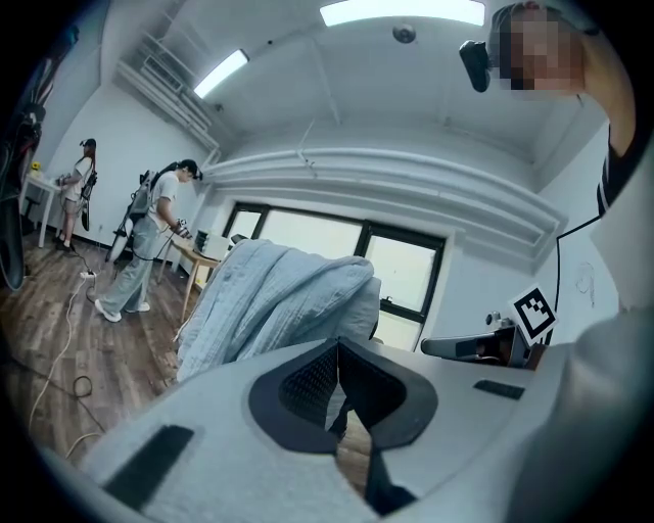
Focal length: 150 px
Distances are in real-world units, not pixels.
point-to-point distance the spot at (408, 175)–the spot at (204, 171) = 3.13 metres.
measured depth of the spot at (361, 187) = 1.56 metres.
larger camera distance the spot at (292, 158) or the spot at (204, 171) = The spot at (204, 171).
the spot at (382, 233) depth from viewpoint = 1.70 metres.
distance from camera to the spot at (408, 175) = 1.12 metres.
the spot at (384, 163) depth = 1.14 metres.
